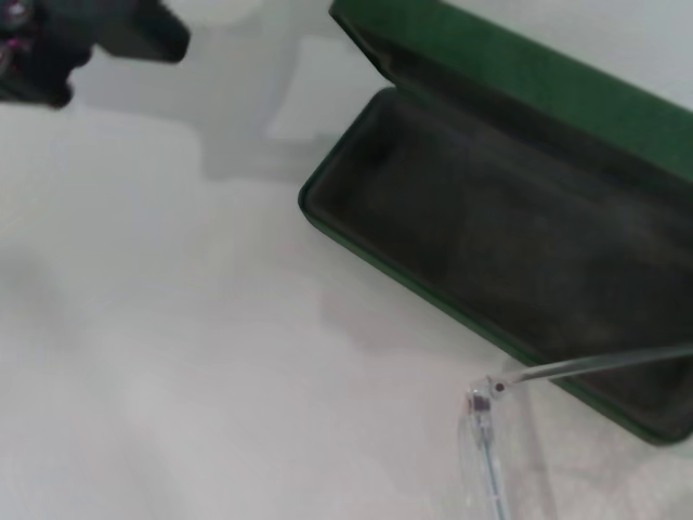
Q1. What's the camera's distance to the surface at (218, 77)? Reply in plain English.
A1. The depth is 0.298 meters.

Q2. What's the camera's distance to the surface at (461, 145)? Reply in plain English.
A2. The depth is 0.258 meters.

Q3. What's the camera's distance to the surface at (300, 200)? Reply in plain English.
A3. The depth is 0.263 meters.

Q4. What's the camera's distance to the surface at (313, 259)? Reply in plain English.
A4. The depth is 0.260 meters.

